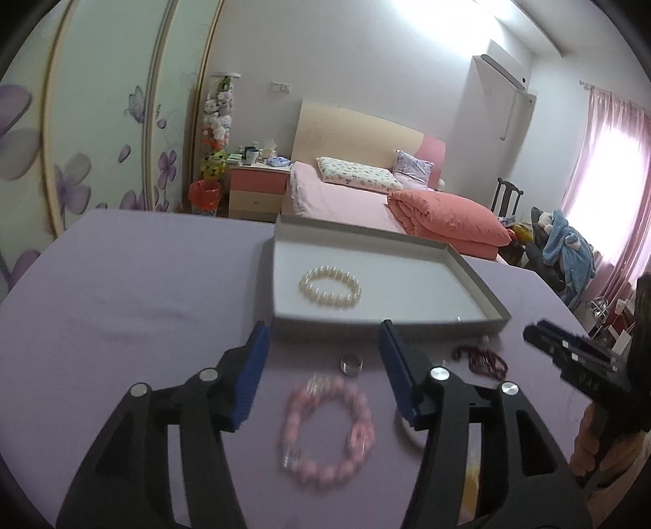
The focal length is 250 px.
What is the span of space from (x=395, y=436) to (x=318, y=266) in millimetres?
233

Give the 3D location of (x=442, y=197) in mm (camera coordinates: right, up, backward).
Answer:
(698, 401, -1325)

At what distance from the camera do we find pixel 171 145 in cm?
134.1

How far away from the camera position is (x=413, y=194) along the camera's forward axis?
4.453 ft

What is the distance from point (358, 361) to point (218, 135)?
1.969 metres

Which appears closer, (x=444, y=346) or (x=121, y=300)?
(x=121, y=300)

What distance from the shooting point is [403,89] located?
5.902 feet

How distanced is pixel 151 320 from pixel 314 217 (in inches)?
42.12

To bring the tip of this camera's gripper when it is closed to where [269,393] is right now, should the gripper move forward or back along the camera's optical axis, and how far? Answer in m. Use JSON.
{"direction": "forward", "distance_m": 0.046}

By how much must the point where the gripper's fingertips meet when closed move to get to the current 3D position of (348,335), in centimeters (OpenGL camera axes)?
(2.2, -3.1, -9.7)

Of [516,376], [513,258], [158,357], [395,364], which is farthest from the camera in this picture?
[513,258]

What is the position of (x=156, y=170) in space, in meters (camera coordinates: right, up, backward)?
(-1.028, 0.581, -1.194)

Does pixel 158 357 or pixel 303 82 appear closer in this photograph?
pixel 158 357

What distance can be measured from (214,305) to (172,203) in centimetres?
178.2

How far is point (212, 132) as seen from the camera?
5.262 ft

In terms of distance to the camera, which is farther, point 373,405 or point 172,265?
point 172,265

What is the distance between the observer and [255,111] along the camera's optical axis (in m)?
1.741

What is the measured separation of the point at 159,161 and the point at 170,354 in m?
1.542

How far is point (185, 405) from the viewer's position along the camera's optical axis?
0.182 ft

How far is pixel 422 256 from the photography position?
43.2 cm

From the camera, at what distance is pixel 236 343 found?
0.208 m

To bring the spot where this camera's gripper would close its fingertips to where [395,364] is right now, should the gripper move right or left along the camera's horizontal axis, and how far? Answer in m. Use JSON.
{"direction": "right", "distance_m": 0.027}

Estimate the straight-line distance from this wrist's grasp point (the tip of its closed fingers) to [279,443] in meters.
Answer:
0.098

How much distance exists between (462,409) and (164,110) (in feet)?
5.623

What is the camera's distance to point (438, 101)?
1.887 metres

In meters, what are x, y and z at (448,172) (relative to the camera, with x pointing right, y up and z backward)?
(1.337, 1.004, -2.345)

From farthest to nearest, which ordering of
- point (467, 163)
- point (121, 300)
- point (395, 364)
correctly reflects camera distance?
1. point (467, 163)
2. point (121, 300)
3. point (395, 364)
